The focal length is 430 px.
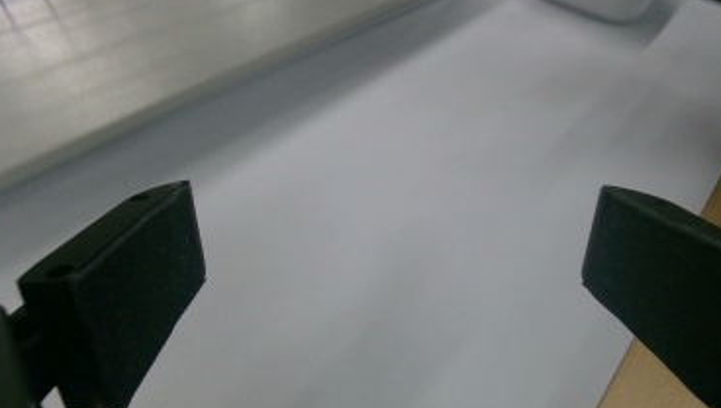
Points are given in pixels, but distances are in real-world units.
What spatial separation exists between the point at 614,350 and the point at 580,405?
3.2 centimetres

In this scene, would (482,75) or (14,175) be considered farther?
(482,75)

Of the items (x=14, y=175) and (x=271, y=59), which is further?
(x=271, y=59)

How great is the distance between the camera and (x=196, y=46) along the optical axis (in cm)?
27.0

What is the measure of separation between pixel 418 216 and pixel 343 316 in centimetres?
6.7

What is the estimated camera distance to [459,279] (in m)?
0.20

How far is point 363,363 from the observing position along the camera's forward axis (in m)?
0.17

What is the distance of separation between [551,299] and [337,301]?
0.321ft

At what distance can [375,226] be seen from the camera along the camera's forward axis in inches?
8.32

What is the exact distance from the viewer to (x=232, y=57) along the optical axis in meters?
0.26

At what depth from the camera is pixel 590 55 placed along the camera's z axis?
0.33m

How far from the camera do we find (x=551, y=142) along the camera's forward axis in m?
0.26

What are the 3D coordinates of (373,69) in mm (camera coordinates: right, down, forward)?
(9, -93, 296)

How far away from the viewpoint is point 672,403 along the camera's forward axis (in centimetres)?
16.7

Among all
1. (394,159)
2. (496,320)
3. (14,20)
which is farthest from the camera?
(14,20)

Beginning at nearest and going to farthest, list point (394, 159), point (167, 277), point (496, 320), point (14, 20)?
1. point (167, 277)
2. point (496, 320)
3. point (394, 159)
4. point (14, 20)

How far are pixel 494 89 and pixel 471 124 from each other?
0.149 ft

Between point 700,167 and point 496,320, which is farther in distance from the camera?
point 700,167

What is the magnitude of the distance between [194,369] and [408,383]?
82mm

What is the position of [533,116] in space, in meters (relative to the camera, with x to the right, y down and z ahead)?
(0.114, -0.057, 0.278)

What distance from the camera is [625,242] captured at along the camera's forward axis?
0.273 feet

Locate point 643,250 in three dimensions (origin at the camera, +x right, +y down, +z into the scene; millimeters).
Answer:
(54, 9, 79)
